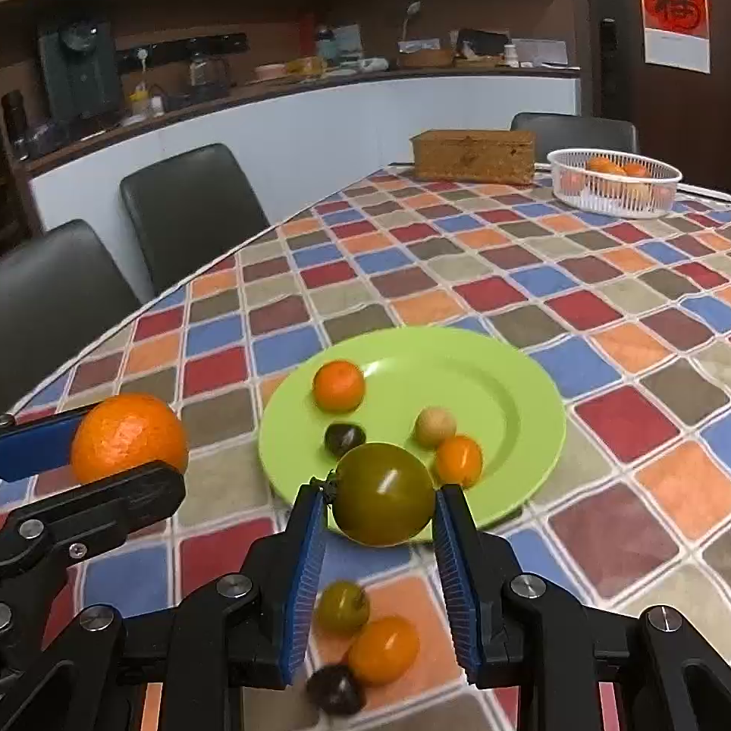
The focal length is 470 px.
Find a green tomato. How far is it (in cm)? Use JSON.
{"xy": [384, 494], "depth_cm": 10.8}
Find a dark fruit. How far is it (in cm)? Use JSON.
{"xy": [333, 688], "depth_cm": 18.0}
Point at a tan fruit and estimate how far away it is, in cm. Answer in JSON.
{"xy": [434, 425], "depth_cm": 30.9}
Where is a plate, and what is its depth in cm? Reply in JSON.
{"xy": [478, 380], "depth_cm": 37.0}
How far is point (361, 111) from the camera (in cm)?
177.2
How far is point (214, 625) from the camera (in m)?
0.07
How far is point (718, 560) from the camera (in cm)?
21.4
